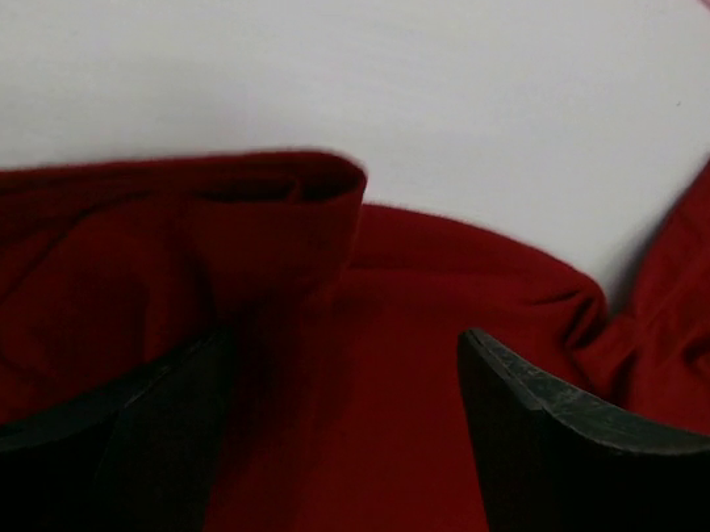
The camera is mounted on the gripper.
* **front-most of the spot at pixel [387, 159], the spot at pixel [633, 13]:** spot at pixel [387, 159]
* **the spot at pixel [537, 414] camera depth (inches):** 3
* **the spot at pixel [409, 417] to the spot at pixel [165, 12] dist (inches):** 6
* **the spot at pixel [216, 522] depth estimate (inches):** 6
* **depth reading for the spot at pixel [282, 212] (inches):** 6
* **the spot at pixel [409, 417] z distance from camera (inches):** 8
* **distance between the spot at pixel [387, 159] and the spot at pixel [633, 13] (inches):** 5
